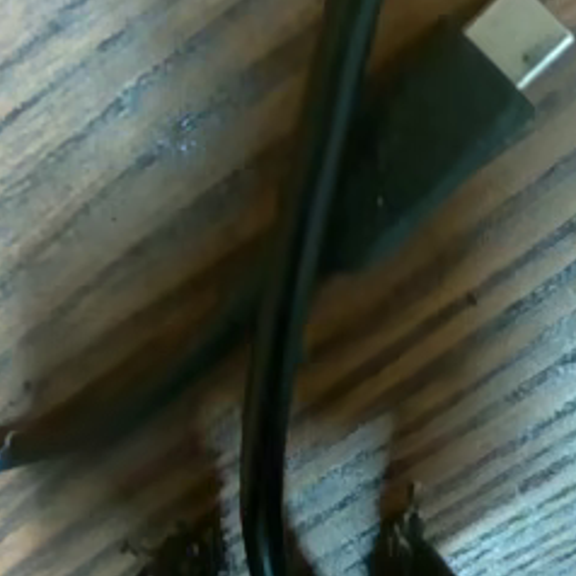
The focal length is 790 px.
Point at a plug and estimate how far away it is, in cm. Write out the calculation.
Position in the image: (448, 112)
Endpoints: (329, 218), (551, 14)
Apparent size = sqrt((551 - 329)^2 + (218 - 14)^2) = 301 px
Real size: about 2.8 cm
Distance from the camera = focal length * real size / apparent size = 790 * 2.8 / 301 = 7.3 cm
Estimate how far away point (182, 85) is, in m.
0.077
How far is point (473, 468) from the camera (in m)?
0.092
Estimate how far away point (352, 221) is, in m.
0.078
